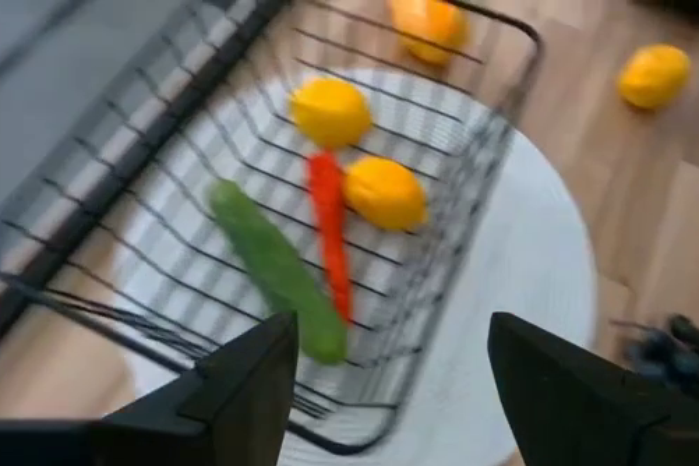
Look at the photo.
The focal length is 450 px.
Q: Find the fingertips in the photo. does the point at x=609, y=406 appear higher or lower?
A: lower
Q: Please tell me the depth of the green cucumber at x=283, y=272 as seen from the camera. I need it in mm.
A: 319
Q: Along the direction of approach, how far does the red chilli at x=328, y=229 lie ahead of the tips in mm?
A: 236
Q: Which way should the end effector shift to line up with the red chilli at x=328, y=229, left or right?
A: left
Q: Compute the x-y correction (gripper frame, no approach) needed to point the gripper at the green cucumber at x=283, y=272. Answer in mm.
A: 65 to the left, then 65 down
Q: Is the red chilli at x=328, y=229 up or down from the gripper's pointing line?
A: down
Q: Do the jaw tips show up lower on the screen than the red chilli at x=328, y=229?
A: yes
